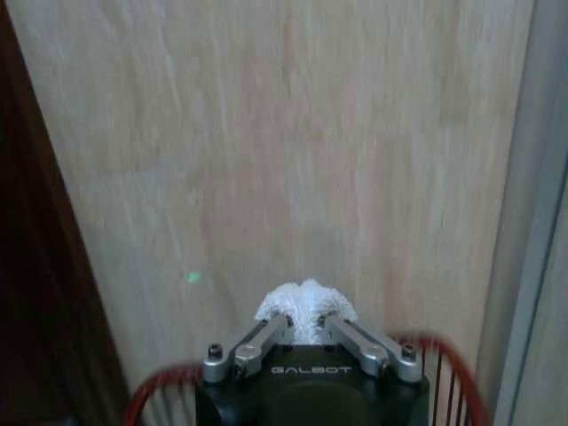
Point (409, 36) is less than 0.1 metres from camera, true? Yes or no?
No.
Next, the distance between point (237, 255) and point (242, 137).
Around 0.104 metres.
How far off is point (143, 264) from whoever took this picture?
Around 0.339 metres.
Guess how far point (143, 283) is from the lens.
Around 0.346 metres.
